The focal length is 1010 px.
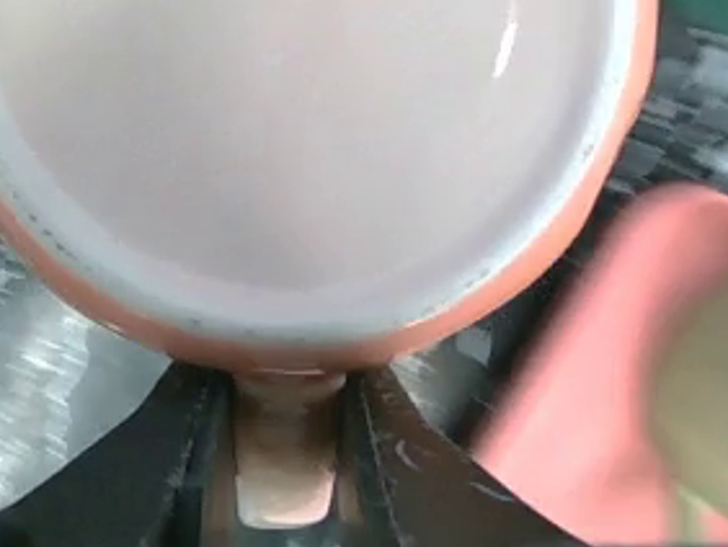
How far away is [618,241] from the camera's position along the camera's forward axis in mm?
326

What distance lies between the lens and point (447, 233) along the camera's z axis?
0.109m

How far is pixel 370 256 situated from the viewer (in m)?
0.108

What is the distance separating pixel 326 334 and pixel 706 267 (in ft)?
0.869

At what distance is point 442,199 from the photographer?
10.8cm

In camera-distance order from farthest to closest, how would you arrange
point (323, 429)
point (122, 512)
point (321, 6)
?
point (323, 429), point (321, 6), point (122, 512)

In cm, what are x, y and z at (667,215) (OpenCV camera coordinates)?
(9.8, -1.9, 33.1)

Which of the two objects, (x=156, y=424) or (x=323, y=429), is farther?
(x=323, y=429)

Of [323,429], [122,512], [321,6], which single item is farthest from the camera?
[323,429]

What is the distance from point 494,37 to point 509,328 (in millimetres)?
225

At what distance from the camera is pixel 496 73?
0.348 feet

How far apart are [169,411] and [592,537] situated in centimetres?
4.8

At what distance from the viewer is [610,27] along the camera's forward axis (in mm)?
108

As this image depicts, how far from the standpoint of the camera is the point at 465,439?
32.6 centimetres

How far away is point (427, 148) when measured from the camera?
106mm

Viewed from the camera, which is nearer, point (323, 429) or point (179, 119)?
point (179, 119)

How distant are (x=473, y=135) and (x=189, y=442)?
0.043 meters

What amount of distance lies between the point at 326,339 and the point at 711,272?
265mm

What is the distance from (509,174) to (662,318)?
9.88 inches

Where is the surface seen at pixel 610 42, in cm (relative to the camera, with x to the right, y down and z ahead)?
(2.6, -2.5, 10.8)

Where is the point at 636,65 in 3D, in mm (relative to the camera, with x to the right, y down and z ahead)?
(29, -23, 109)

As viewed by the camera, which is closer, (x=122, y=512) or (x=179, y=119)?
(x=122, y=512)

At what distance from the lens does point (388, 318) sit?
10.9 cm
